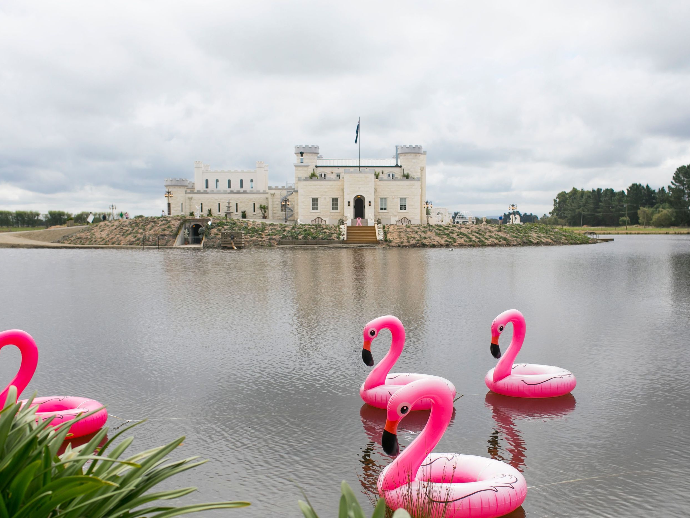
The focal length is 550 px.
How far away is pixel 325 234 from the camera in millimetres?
54259

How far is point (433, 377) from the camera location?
5581 mm

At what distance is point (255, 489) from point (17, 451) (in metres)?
3.01

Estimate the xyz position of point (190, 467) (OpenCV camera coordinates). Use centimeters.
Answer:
(-101, 136, 366)

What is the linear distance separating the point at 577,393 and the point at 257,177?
7231 centimetres

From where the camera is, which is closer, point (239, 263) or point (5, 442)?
point (5, 442)

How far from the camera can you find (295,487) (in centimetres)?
598

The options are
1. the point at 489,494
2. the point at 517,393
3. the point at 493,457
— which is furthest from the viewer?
the point at 517,393

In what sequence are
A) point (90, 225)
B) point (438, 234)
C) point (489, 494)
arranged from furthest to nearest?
point (90, 225), point (438, 234), point (489, 494)

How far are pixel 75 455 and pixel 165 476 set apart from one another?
2.44ft

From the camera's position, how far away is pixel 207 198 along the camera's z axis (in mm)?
71988

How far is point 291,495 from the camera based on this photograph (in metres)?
5.84

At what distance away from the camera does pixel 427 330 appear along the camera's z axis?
44.2 feet

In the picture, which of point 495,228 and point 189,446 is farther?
point 495,228

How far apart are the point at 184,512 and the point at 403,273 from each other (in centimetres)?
2357

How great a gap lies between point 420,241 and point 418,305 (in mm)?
35729

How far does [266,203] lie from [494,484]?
2728 inches

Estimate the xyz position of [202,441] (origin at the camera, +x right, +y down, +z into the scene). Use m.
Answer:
(-1.83, 2.33, 7.17)

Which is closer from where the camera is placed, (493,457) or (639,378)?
(493,457)

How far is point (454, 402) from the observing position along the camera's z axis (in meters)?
8.52

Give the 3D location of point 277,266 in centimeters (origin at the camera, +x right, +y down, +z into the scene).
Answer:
(-368, 43, 3056)

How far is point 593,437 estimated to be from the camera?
281 inches

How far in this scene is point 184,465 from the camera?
13.4 feet
